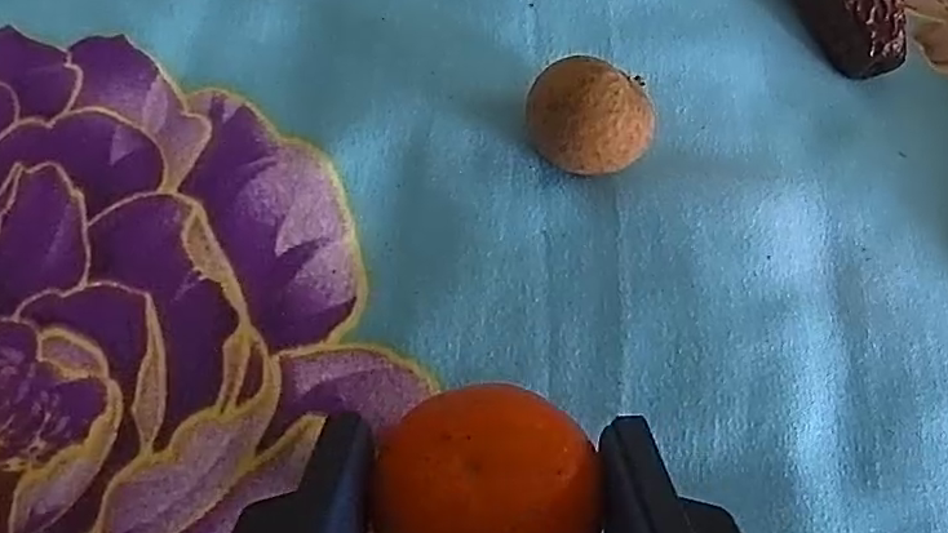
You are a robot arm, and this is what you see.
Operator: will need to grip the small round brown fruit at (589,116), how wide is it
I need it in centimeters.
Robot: 2.6 centimeters.
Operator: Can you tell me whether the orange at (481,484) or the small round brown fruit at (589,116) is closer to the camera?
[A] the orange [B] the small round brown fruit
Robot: [A]
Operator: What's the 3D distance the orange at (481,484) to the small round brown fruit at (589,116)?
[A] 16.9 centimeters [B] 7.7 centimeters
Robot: [B]
